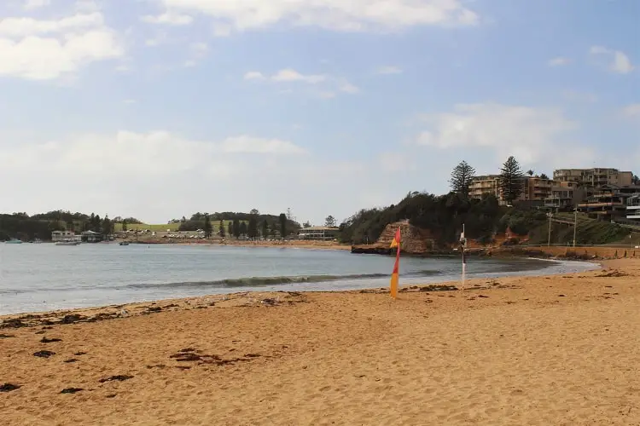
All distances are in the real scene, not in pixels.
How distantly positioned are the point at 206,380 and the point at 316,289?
21.7m

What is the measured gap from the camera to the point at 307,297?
853 inches

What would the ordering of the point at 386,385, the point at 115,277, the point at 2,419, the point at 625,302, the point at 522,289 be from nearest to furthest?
1. the point at 2,419
2. the point at 386,385
3. the point at 625,302
4. the point at 522,289
5. the point at 115,277

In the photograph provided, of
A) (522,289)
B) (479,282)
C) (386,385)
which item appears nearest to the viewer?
(386,385)

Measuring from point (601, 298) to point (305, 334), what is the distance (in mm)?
13040

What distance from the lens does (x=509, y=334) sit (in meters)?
11.8

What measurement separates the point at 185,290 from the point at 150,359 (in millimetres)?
19763

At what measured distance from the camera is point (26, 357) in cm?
1016

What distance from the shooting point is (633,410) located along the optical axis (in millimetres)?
6340

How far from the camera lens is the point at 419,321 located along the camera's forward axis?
1436 centimetres

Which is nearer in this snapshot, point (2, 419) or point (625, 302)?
point (2, 419)

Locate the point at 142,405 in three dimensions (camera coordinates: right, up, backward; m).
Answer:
(-2.45, -2.65, -7.17)

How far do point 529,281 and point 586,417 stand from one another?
26.3 metres

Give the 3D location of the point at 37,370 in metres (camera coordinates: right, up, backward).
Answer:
(-4.98, -2.77, -9.15)

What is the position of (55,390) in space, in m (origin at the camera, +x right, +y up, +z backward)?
(-4.02, -2.70, -7.89)

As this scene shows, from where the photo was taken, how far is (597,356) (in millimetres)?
9258

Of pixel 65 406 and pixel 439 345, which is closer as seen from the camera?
pixel 65 406

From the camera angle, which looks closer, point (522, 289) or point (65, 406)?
point (65, 406)

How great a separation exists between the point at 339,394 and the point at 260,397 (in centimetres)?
112

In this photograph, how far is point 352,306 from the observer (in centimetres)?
1823

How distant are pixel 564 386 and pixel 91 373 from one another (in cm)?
757

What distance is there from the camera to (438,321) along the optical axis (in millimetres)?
14250

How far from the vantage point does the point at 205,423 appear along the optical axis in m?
6.37
